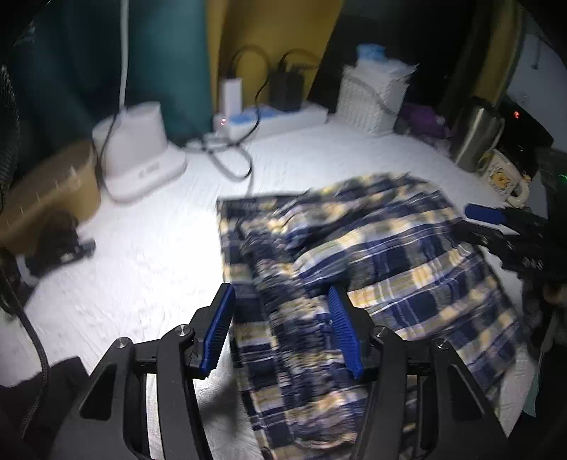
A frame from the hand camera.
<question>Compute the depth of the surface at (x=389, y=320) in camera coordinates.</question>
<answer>126 mm</answer>
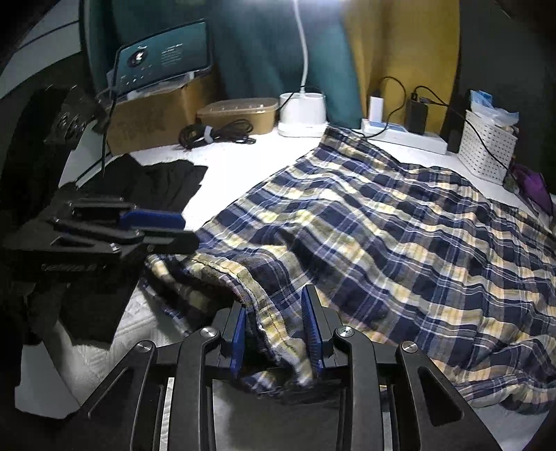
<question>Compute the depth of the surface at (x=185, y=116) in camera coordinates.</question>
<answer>343 mm</answer>
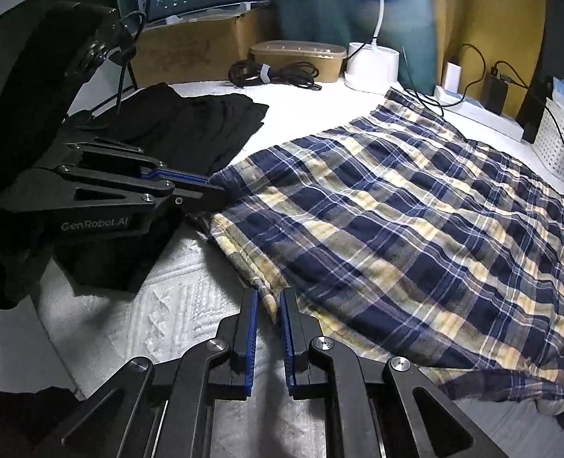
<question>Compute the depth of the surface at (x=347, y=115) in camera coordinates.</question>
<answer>276 mm</answer>
